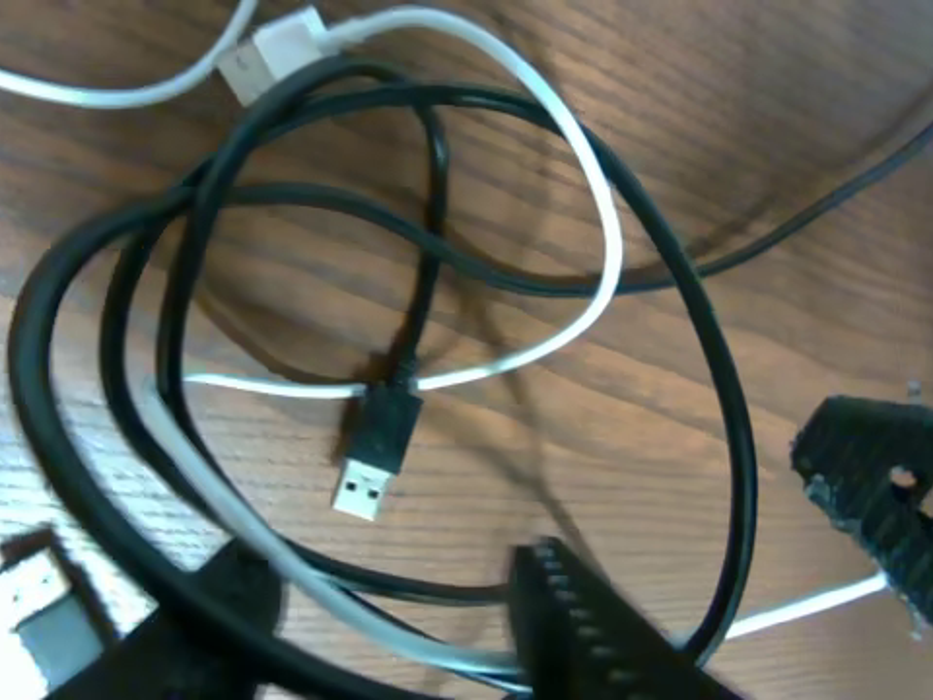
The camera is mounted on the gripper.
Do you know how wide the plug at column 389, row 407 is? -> 0.015 m.
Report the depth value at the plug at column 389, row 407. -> 0.164 m.
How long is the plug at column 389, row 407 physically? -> 0.038 m.
